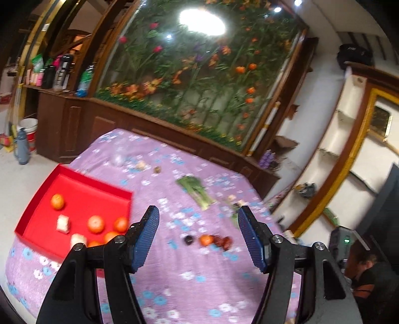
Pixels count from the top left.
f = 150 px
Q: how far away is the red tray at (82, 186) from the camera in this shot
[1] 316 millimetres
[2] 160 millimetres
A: 1
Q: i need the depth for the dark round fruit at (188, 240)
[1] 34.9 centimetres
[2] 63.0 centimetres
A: 1
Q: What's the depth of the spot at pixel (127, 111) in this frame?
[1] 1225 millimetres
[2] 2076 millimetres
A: 1
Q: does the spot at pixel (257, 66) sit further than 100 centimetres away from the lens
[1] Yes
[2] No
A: 1
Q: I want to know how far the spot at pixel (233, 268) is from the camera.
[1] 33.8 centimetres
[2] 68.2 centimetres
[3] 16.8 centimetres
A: 1
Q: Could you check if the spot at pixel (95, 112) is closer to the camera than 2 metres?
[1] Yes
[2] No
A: 1
